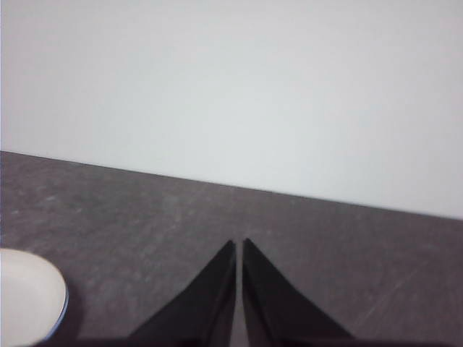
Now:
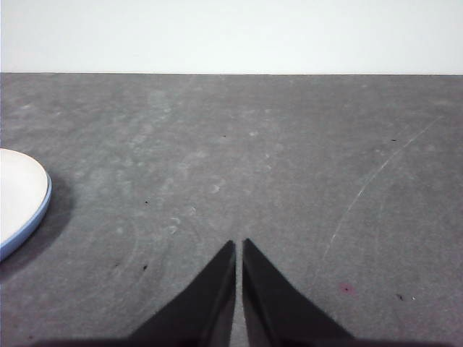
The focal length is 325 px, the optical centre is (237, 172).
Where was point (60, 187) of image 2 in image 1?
[72, 296]
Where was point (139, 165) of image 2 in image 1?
[146, 279]
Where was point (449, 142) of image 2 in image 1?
[432, 292]
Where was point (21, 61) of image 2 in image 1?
[53, 150]
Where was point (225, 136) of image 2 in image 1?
hidden
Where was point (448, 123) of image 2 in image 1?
[432, 270]
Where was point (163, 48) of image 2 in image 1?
[182, 158]
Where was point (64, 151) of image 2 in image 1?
[80, 254]
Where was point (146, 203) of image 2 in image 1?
hidden
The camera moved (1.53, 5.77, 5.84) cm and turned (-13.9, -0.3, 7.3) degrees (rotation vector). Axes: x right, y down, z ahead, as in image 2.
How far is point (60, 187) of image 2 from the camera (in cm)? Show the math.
Match in image 1: (72, 296)
Lens distortion: small
With the camera's turn undone = (72, 296) rotated by (13.9, 0.3, -7.3) degrees = (96, 230)
Disparity in y = 230 - 187 = 43 px
Pixels from centre = 230 - 172 = 58 px
Depth = (focal length * move down - pixels from centre * move ahead) / disparity = (325 * 5.77 - 58 * 5.84) / 43 = (1875.25 - 338.72) / 43 = 1536.53 / 43 = 35.7 cm
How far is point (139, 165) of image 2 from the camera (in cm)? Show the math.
Match in image 1: (146, 279)
Lens distortion: small
With the camera's turn undone = (146, 279) rotated by (13.9, 0.3, -7.3) degrees = (161, 207)
Disparity in y = 207 - 165 = 42 px
Pixels from centre = 207 - 172 = 35 px
Depth = (focal length * move down - pixels from centre * move ahead) / disparity = (325 * 5.77 - 35 * 5.84) / 42 = (1875.25 - 204.4) / 42 = 1670.85 / 42 = 39.8 cm
